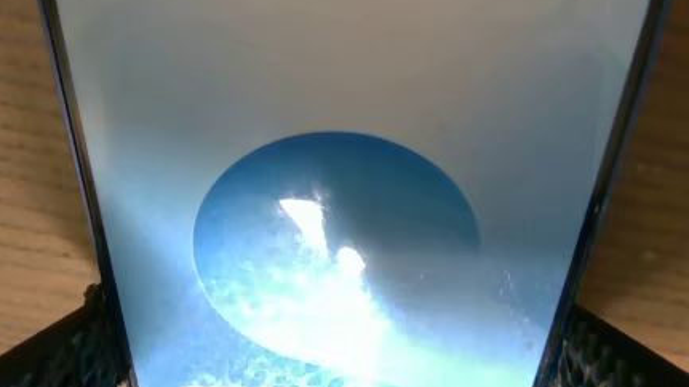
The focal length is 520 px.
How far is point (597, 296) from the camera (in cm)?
9.1
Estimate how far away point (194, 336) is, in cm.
9.0
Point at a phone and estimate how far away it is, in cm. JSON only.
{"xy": [354, 69], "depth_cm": 6.8}
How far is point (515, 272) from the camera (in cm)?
8.1
